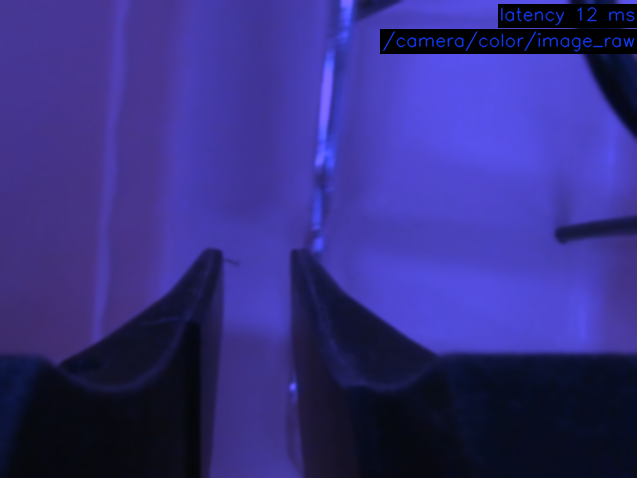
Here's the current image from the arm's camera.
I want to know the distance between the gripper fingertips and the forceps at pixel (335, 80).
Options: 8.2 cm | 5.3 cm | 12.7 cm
8.2 cm
